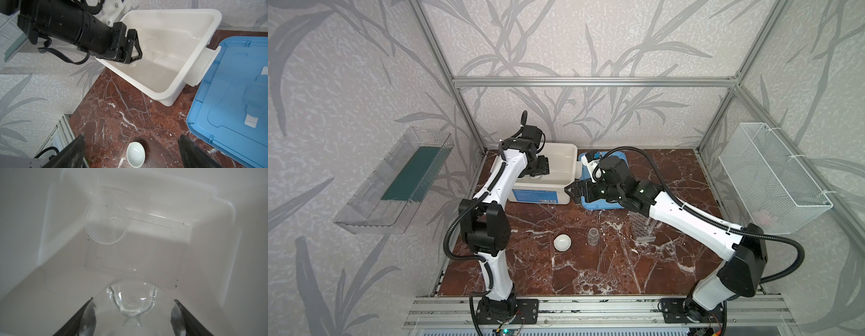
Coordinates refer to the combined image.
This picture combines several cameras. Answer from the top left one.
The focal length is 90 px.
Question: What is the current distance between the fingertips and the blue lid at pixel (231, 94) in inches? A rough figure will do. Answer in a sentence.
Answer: Right now, the blue lid at pixel (231, 94) is 13 inches from the gripper tips.

